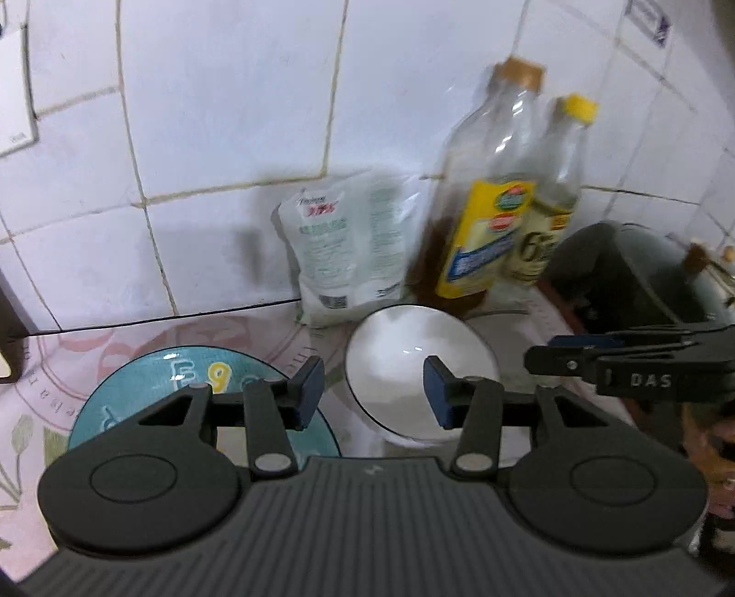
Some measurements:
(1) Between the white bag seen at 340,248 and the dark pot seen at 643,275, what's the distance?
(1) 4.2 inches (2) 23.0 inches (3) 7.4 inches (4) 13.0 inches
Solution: (4)
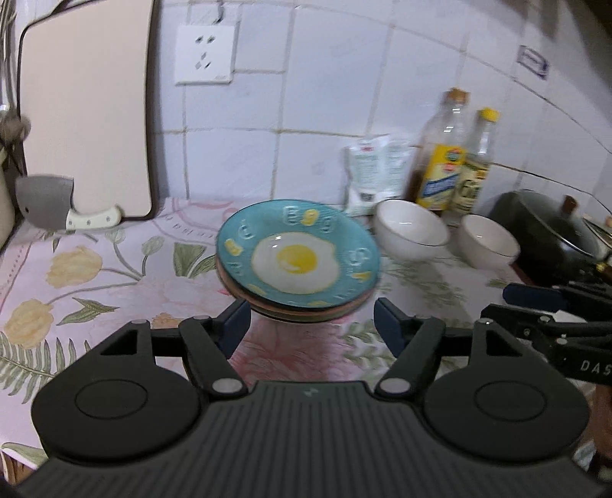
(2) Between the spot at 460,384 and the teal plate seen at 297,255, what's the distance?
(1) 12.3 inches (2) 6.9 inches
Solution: (1)
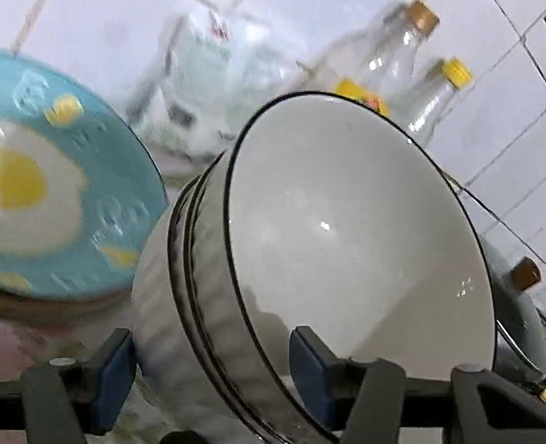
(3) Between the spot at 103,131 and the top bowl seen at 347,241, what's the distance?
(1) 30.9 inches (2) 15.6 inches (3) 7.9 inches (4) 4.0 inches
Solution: (3)
